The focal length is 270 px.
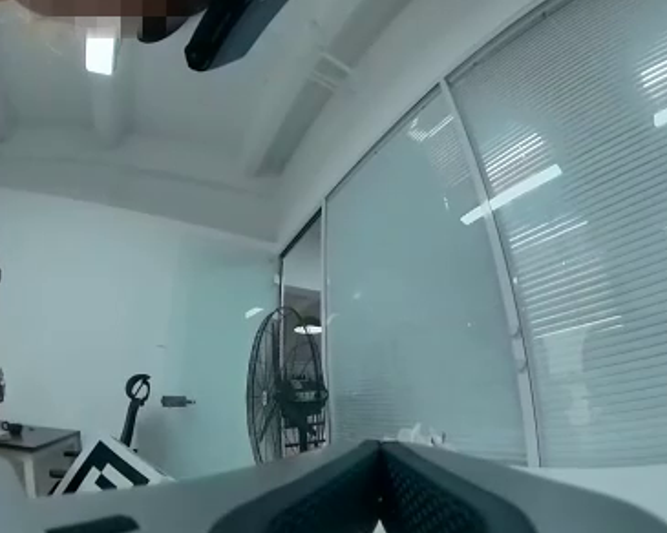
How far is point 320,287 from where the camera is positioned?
1755 mm

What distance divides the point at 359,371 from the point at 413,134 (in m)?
1.173

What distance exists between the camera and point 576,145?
592 mm

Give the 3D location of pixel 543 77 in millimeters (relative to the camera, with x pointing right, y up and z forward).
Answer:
(681, 690, 711)

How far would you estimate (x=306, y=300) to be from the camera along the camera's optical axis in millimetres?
2185

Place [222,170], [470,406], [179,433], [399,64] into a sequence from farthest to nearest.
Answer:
[222,170]
[179,433]
[399,64]
[470,406]

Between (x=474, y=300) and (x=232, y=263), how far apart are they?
2147mm

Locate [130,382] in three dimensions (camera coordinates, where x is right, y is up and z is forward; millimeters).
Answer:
(-1277, -658, 1454)

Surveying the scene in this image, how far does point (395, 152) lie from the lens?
135.9cm

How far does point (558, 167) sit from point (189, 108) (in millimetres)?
2927

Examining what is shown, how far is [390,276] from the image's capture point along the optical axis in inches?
46.90

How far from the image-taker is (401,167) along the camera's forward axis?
1.291 m

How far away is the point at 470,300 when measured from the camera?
2.646ft

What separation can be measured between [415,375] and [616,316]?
0.684m

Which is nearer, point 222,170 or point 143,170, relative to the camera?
point 143,170

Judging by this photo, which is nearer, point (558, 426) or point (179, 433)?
point (558, 426)

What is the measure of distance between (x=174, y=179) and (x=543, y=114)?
2.879 meters

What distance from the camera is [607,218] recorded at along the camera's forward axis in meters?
0.492

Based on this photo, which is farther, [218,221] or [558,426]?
[218,221]

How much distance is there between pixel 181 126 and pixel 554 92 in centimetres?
302.2

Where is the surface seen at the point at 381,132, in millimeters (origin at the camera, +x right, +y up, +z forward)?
(246, 755, 1484)

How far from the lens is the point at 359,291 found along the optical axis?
1373mm

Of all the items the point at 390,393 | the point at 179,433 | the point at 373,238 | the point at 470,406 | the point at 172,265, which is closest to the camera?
the point at 470,406
